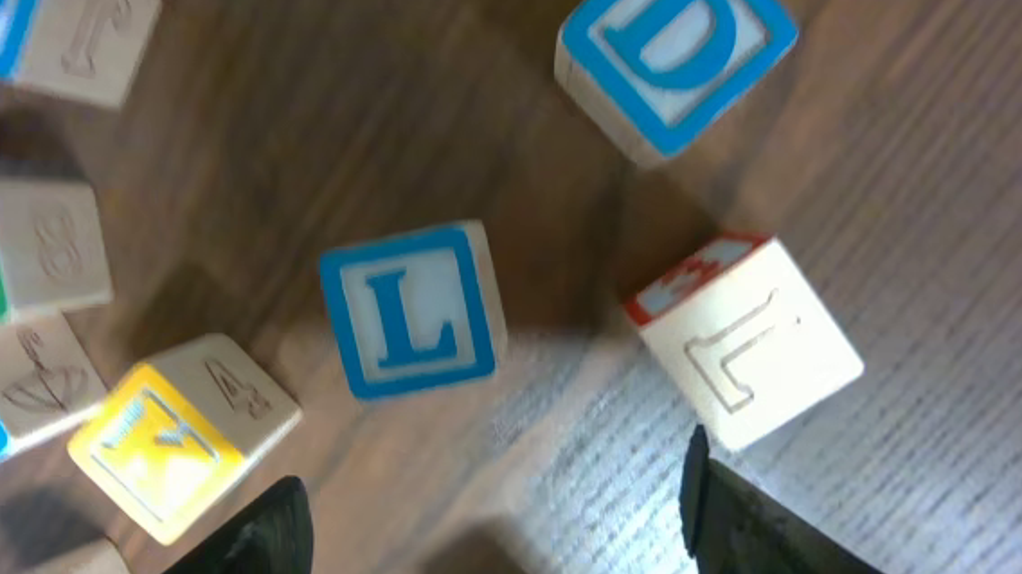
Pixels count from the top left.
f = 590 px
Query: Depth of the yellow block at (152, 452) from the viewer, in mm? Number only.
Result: 122
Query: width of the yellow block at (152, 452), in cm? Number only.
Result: 3.0
